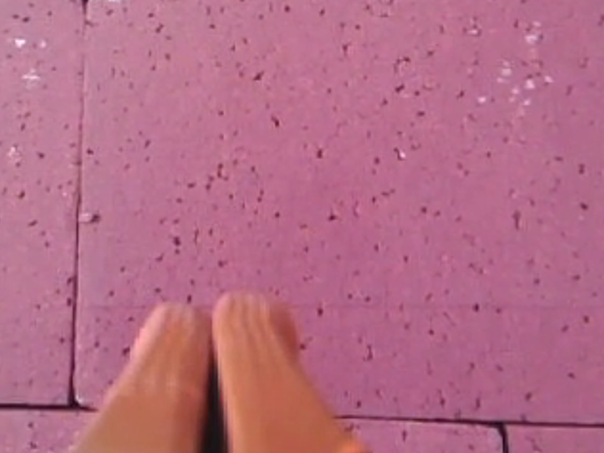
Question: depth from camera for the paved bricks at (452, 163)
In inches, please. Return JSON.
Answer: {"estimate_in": 10.0}

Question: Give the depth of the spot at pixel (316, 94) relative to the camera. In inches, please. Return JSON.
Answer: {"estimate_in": 10.2}

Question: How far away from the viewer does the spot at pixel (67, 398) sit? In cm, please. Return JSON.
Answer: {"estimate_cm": 26.1}

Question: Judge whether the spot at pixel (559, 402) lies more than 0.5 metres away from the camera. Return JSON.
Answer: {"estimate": false}

